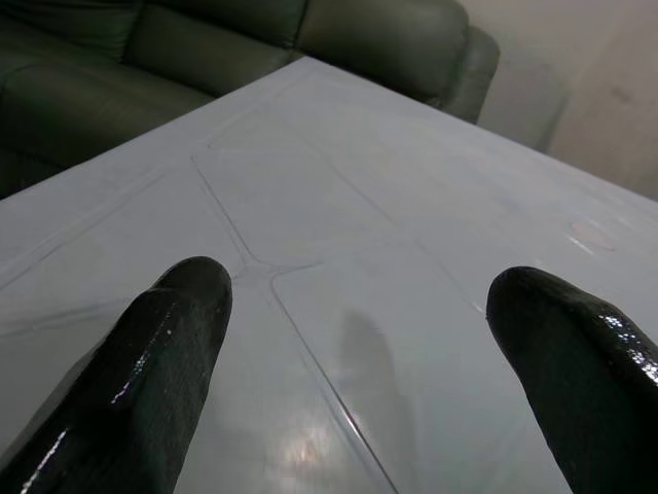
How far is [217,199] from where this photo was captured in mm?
217

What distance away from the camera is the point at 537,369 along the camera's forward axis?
8.3cm

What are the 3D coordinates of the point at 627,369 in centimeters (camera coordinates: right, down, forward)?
(4.3, 1.8, 6.2)

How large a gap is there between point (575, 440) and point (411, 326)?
11.7 centimetres

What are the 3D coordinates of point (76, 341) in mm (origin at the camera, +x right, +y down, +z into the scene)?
(-74, 27, 119)

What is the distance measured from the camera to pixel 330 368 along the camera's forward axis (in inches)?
5.87

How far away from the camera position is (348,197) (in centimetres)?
28.5

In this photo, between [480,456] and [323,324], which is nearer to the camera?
[480,456]

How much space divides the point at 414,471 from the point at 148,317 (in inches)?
3.87

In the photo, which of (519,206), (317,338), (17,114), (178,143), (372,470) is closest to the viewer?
(372,470)

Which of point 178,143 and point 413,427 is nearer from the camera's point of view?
point 413,427

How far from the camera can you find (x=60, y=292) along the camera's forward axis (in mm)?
130

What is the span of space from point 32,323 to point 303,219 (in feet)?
0.461

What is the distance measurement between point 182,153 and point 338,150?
0.154 m

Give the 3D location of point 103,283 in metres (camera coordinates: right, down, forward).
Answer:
(-0.079, 0.012, 0.140)

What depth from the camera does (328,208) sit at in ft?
0.848

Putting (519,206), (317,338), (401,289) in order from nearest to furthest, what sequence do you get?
(317,338), (401,289), (519,206)

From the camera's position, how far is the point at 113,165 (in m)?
0.205

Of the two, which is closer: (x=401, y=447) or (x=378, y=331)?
(x=401, y=447)

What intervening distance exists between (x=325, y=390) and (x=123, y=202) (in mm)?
121

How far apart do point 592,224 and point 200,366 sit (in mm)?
499

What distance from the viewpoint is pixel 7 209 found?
0.492 feet

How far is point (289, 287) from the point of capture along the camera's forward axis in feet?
0.585
